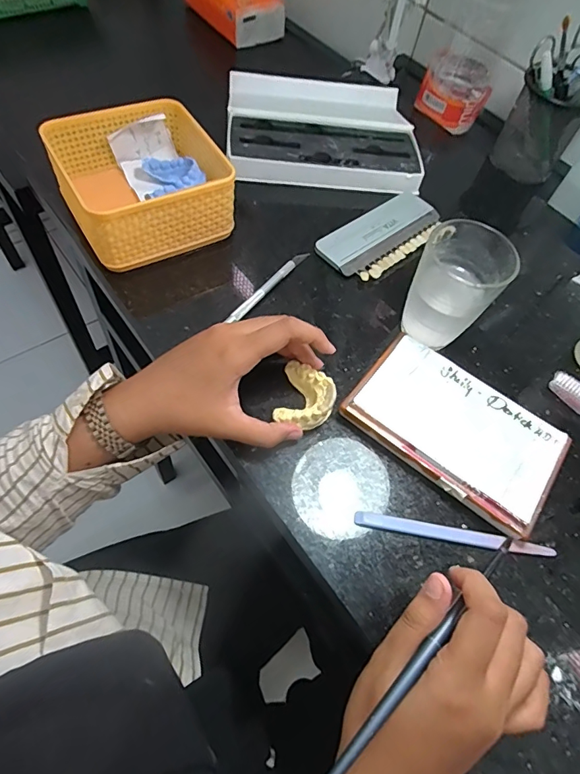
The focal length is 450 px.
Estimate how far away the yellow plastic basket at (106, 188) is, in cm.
41.0
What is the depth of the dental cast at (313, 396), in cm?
33.7
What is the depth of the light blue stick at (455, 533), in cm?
31.0
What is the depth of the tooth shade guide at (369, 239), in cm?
45.4
